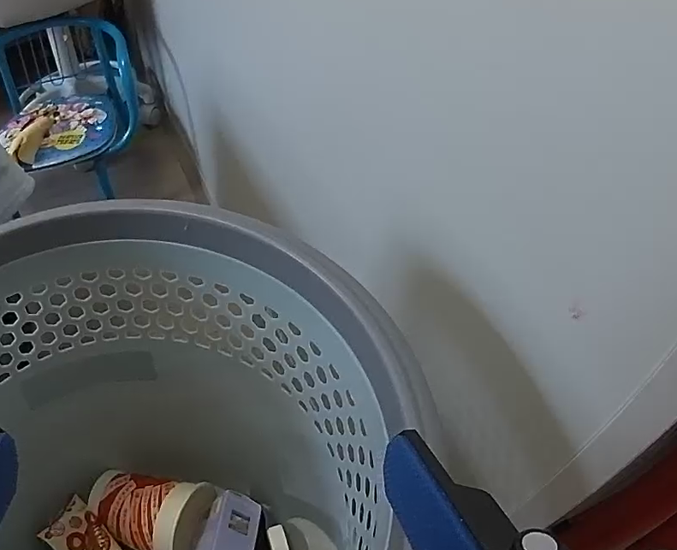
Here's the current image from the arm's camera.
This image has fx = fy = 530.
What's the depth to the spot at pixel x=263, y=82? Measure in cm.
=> 45 cm or so.
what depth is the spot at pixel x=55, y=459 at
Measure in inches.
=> Maybe 12 in.
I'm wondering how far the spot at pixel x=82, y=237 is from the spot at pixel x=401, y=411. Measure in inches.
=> approx 7 in
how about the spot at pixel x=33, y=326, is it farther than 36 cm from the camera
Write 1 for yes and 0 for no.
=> 0
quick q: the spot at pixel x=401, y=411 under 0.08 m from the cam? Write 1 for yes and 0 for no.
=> 0
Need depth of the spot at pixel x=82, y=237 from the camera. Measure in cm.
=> Depth: 24 cm.
